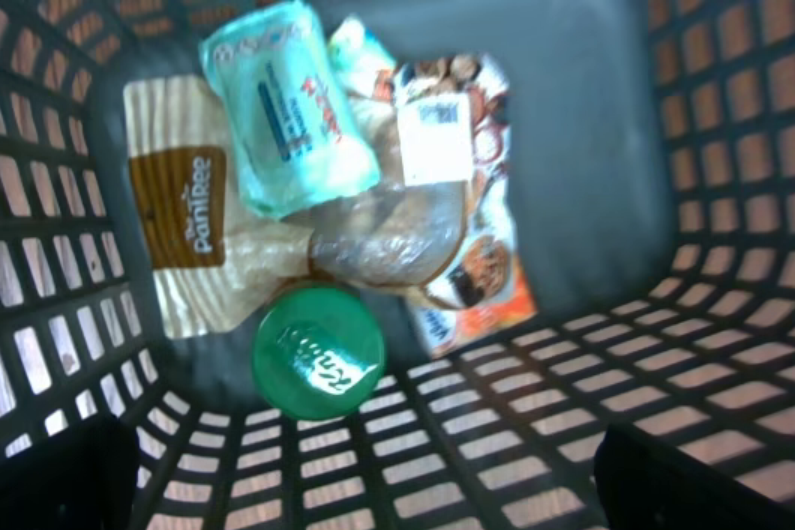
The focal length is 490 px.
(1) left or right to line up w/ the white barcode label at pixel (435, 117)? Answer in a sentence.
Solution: To grasp the white barcode label at pixel (435, 117), the jaws have to slide right.
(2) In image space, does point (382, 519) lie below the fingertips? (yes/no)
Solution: Yes.
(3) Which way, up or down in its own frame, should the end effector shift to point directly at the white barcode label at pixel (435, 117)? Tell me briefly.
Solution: The gripper should go up.
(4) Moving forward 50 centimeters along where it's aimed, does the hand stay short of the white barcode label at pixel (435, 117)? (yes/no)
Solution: no
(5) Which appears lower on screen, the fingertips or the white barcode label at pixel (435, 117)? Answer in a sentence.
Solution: In the photo, the fingertips appear lower than the white barcode label at pixel (435, 117).
